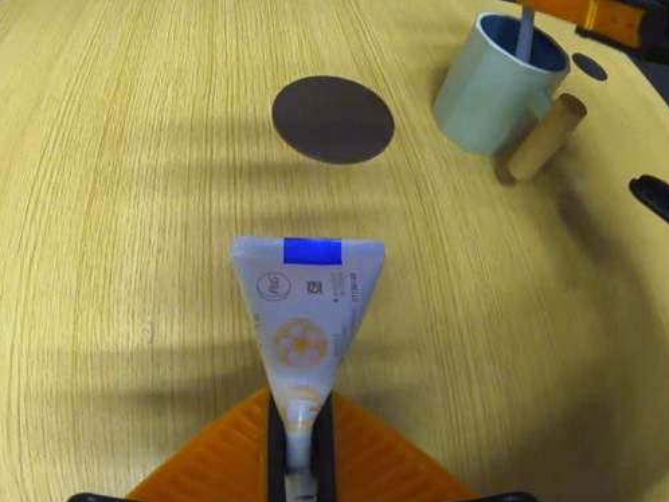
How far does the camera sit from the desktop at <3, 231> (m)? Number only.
0.278
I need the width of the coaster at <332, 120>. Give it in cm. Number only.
11.1
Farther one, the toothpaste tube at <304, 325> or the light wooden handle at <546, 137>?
light wooden handle
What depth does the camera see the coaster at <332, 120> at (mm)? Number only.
372
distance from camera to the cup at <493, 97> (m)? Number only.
0.315
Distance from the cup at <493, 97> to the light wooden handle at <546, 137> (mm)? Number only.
58
